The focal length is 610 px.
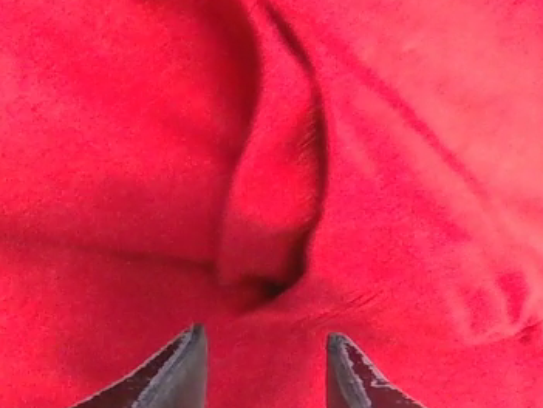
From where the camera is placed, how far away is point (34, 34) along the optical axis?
141 millimetres

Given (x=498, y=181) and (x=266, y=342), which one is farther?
(x=498, y=181)

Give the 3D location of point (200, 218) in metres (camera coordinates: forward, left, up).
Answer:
(0.157, 0.018, -0.004)

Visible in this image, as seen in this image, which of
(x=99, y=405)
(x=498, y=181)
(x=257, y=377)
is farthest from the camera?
(x=498, y=181)

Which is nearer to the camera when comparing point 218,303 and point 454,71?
point 218,303

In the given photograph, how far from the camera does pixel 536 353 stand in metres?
0.206

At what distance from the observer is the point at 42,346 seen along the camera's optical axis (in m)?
0.146

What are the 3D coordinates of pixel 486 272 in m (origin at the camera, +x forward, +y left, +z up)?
(0.179, -0.065, -0.021)

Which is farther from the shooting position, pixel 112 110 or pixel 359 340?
pixel 359 340

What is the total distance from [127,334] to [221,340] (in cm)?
2.6

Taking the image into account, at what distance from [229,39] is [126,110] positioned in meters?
0.032

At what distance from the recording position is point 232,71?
15.9 centimetres

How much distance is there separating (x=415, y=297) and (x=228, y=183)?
63mm

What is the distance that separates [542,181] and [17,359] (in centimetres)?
16.8

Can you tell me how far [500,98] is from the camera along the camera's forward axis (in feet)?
0.637

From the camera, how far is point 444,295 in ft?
0.568

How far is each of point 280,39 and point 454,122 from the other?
0.062m

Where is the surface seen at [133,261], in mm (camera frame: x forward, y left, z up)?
(153, 35, -15)

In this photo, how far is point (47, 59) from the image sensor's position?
0.142 meters

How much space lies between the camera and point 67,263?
0.482ft

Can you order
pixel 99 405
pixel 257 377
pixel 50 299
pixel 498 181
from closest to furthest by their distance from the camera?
pixel 99 405 → pixel 50 299 → pixel 257 377 → pixel 498 181

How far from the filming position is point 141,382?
4.09 inches

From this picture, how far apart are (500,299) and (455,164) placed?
4.3 centimetres
